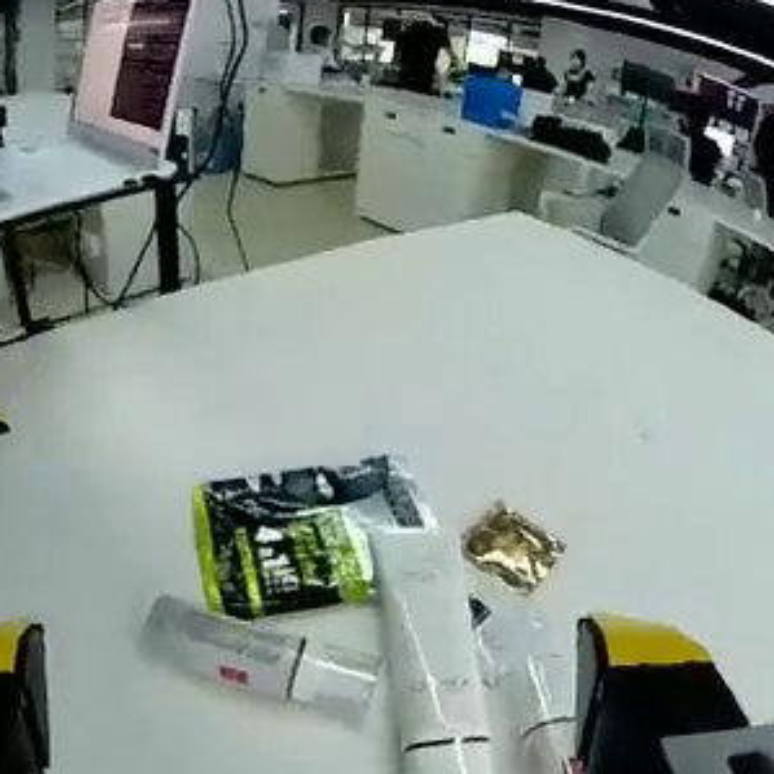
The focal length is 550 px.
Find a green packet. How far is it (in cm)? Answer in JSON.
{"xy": [280, 537], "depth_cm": 34.6}
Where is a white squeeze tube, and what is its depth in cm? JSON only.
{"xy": [436, 682], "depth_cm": 24.0}
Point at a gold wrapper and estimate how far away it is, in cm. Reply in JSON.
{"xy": [506, 544], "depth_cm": 35.2}
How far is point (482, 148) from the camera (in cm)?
236.9
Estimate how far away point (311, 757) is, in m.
0.229
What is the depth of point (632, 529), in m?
0.366
